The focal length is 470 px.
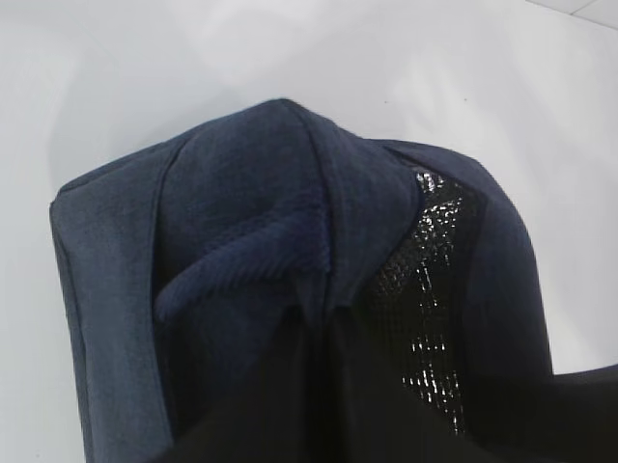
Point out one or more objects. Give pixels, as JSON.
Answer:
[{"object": "fabric", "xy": [241, 222]}]

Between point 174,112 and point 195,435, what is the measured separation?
0.931ft

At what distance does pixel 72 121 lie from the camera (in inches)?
11.68

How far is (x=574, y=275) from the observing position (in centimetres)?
44.3

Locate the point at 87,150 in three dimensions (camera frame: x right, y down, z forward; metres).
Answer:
(-0.138, -0.040, 0.297)

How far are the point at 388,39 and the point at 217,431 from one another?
387 mm

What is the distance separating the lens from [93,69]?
0.306m

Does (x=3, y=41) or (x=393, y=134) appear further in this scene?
(x=393, y=134)

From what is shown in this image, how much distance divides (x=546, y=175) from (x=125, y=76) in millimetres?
372

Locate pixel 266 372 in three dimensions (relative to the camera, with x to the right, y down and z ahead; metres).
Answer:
(-0.008, 0.028, 0.086)

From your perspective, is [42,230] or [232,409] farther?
[42,230]

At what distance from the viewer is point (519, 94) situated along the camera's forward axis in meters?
0.451

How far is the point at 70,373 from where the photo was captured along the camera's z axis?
0.905ft

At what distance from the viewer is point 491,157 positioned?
42.6 cm

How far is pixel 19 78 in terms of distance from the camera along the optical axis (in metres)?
0.289

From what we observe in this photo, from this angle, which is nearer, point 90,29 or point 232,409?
point 232,409

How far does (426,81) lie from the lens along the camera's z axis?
0.410 metres

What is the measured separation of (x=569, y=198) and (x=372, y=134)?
0.216 meters
